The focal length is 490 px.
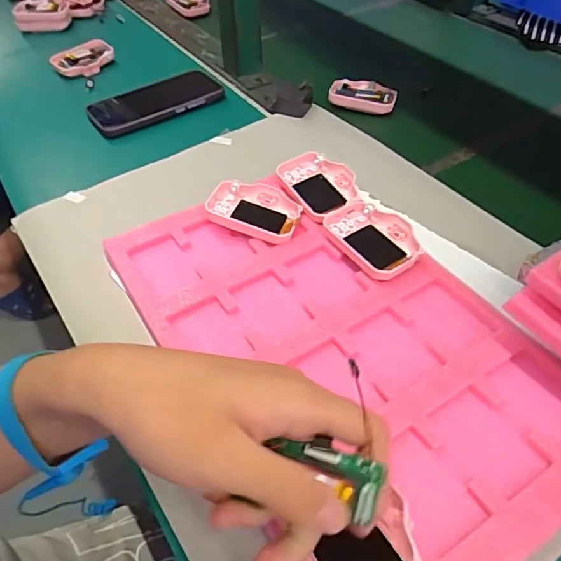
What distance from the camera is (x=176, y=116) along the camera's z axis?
61.5cm

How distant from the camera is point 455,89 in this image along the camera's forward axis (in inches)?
26.37

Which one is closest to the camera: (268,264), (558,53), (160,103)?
(268,264)

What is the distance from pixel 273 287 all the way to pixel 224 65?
415 millimetres

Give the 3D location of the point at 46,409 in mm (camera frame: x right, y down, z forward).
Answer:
(-116, 64, 244)

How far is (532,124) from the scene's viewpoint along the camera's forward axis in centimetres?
60.1

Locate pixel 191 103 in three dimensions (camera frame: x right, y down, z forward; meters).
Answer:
(-0.111, -0.219, 0.612)

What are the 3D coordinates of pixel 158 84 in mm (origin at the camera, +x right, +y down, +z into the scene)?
(-160, -257, 647)

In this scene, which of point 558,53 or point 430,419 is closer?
point 430,419

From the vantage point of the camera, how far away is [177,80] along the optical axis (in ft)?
2.13

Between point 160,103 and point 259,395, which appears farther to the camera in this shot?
point 160,103

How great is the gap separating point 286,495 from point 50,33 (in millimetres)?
846

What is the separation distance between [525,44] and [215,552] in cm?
82.4

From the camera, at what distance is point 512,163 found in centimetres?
55.7

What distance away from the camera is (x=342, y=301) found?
39.5 cm

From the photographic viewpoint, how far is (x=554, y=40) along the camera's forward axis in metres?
0.76

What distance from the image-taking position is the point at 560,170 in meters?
0.54

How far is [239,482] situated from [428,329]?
217 millimetres

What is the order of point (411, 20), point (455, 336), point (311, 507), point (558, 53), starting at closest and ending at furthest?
point (311, 507) → point (455, 336) → point (558, 53) → point (411, 20)

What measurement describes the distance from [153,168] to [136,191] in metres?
0.03

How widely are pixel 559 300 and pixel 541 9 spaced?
730mm

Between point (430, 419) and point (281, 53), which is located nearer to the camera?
point (430, 419)

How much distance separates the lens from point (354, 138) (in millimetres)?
575
